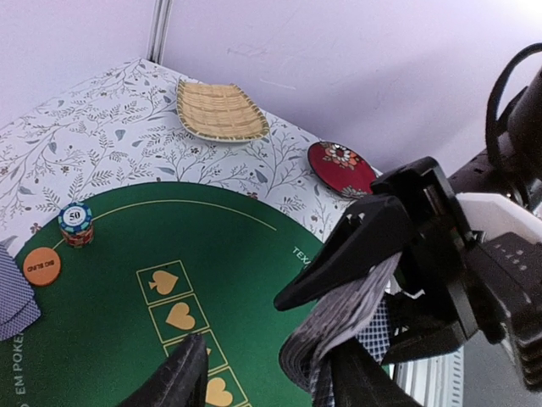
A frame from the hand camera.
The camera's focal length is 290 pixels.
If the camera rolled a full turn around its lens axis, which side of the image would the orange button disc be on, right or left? left
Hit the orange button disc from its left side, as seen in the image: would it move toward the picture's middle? yes
